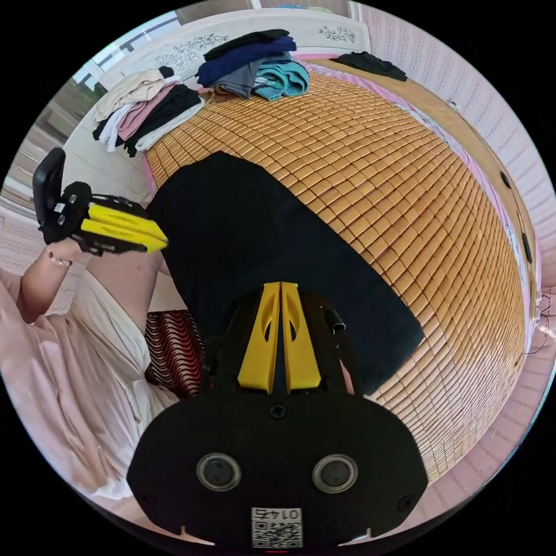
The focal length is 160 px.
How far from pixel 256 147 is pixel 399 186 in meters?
0.354

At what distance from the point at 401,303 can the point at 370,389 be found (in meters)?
0.161

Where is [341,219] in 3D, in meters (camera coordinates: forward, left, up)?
(0.274, -0.116, 0.119)

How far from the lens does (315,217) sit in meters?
0.275

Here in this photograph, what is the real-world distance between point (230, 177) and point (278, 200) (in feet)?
0.428

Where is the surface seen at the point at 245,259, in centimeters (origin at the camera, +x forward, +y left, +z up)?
(27.7, 5.8, 4.2)

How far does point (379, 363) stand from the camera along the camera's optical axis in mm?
225

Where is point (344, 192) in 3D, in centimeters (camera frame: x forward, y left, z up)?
(28.0, -13.3, 18.4)

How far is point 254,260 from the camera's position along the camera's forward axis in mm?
274

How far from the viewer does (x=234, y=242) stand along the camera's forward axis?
28.3 cm

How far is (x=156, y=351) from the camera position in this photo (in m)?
0.318

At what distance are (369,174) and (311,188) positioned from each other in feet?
0.495

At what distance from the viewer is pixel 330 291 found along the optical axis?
0.253 meters

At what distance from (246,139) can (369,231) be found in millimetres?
381

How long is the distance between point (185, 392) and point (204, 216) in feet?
1.474

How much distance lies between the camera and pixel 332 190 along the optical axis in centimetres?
28.1

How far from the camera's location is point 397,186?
272 mm

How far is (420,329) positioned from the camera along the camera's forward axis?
224 millimetres
